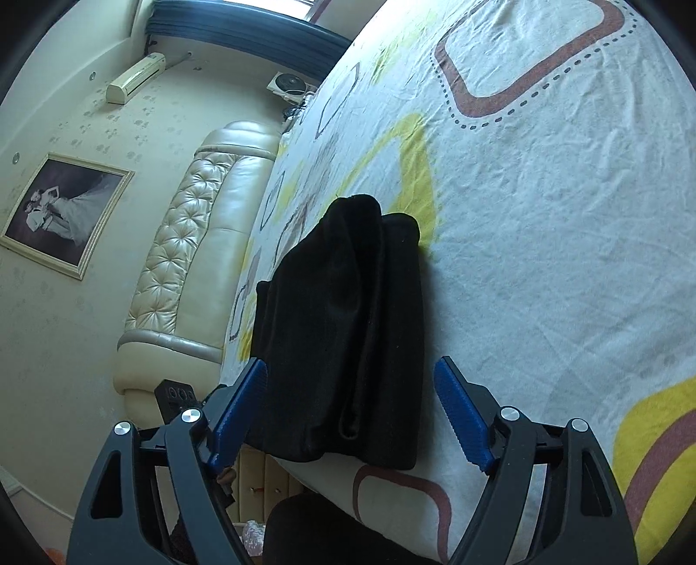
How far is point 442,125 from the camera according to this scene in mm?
186

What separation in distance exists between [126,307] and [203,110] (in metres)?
1.78

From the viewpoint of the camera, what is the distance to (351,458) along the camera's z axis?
17.0 cm

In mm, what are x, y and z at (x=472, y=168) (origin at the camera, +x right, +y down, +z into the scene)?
(77, -77, 147)

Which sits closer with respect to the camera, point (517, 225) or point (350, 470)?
point (517, 225)

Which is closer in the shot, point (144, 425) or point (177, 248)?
point (144, 425)

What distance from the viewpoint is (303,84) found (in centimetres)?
210.5

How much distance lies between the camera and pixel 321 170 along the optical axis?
0.50m

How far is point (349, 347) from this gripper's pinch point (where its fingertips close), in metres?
0.01

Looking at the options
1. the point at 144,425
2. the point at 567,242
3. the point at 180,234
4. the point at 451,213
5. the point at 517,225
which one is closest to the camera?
the point at 567,242

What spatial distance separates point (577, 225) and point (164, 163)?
2177mm

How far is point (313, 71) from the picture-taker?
2133 mm

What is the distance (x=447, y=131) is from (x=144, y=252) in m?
1.69

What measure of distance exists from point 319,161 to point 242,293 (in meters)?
0.66

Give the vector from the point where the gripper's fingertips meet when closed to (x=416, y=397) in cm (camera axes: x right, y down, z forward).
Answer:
(2.8, 1.4, -1.6)

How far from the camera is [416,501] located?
0.11m

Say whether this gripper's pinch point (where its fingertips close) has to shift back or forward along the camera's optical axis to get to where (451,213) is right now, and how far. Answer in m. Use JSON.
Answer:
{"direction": "forward", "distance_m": 0.026}

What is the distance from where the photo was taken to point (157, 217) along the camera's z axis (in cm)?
131.7

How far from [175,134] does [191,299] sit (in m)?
1.53

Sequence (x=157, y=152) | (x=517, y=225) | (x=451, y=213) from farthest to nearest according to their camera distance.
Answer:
1. (x=157, y=152)
2. (x=451, y=213)
3. (x=517, y=225)

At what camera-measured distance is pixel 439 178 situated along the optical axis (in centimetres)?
17.6

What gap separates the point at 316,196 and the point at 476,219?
0.38 m

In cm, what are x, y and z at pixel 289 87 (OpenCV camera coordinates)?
(-61.1, -196.3, 199.9)

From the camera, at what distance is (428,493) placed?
105 mm

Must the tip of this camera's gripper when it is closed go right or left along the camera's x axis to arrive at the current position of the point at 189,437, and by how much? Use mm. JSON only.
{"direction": "left", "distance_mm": 49}

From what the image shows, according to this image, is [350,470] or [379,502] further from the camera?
[350,470]

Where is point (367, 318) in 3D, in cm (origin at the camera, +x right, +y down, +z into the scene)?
(0.7, 1.4, 12.9)
